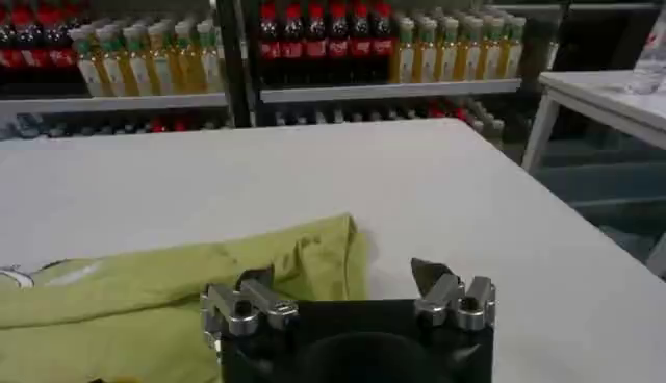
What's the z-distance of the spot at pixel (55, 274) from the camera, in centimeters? 32.8 cm
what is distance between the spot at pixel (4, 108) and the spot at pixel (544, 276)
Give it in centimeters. 144.4 cm
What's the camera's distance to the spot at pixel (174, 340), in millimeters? 266 mm
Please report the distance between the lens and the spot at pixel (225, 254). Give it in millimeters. 352 mm
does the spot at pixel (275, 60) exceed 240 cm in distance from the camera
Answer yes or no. no
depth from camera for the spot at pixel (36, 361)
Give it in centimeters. 25.3 cm
